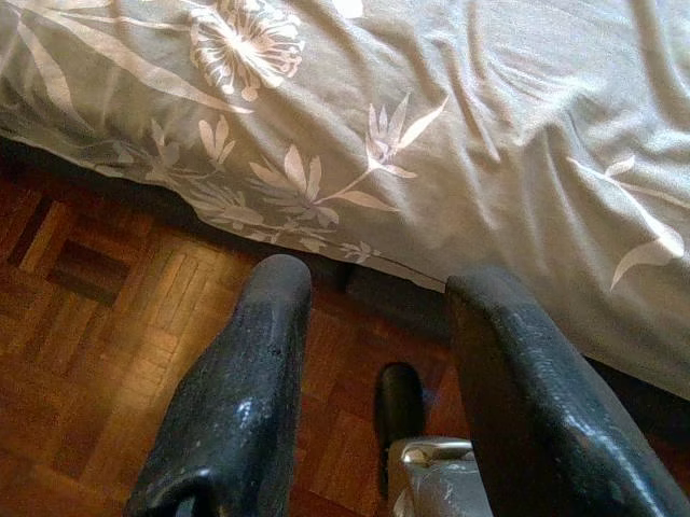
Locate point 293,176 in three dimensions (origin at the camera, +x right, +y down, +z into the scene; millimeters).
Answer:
(-37, -58, 308)

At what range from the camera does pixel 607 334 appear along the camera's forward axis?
0.318 m

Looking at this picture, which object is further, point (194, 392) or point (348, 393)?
point (348, 393)

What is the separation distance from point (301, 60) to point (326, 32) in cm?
2.6

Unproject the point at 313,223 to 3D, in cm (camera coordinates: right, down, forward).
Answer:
(-2.6, -2.8, 34.5)

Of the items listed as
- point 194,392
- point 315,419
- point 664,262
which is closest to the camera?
point 194,392

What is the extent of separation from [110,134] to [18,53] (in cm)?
8.3

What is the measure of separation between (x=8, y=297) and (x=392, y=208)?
0.754 meters

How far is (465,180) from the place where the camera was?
0.285m

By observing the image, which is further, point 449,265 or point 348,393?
point 348,393

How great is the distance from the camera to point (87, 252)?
0.743 meters

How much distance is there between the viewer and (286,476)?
0.225ft

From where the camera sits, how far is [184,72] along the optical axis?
0.301 meters

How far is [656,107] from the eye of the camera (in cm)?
27.9

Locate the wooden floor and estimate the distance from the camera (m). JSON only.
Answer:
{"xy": [97, 357], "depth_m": 0.712}

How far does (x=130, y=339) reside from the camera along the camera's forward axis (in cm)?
71.5

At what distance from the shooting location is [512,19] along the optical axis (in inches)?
11.61

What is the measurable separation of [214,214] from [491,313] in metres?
0.377
